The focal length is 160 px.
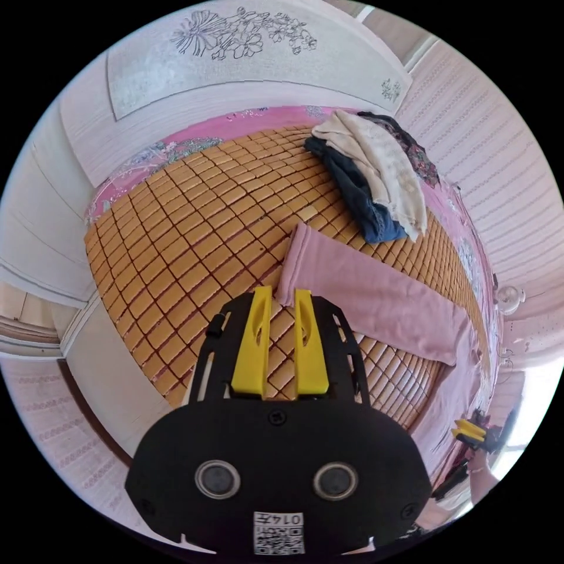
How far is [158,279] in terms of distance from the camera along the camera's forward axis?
6.24 inches

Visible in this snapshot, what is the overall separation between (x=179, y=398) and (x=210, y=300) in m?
0.120

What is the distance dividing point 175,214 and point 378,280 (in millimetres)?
305

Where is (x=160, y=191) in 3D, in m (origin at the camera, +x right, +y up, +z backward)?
(-0.184, 0.142, -0.178)

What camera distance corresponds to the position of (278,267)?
20.0 centimetres

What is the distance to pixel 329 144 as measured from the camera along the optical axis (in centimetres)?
22.0

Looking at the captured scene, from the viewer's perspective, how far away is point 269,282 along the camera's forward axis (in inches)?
7.59

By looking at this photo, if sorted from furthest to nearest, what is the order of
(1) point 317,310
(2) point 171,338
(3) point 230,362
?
(2) point 171,338
(1) point 317,310
(3) point 230,362

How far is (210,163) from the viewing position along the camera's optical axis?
0.208 metres

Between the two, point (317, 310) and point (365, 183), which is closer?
point (317, 310)

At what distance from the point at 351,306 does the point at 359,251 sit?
93 mm

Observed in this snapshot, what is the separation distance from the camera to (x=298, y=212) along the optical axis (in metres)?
0.227

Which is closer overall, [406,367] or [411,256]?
[406,367]

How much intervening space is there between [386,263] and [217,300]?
0.885ft

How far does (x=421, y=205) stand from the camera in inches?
9.31

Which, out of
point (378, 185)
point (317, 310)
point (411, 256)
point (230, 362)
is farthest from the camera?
point (411, 256)

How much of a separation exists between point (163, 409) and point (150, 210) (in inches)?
10.14

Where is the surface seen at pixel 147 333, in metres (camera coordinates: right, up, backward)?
(-0.155, -0.053, -0.143)

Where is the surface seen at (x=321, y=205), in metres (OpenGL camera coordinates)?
(0.059, 0.131, -0.243)

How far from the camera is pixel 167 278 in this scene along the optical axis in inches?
6.38

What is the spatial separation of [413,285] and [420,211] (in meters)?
0.149

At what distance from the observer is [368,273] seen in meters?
0.226

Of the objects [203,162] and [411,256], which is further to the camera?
[411,256]
